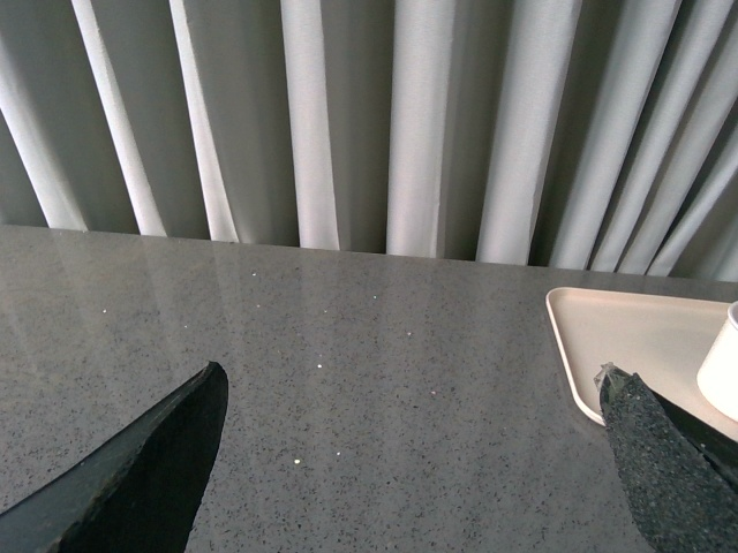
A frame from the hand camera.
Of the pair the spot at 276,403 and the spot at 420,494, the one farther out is the spot at 276,403.
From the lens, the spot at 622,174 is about 56.4cm away.
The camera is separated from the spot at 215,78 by 54.8cm.
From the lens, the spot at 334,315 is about 53.6cm away.
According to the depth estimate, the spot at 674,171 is 53.9cm from the camera.
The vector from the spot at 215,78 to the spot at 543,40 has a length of 37.6cm.
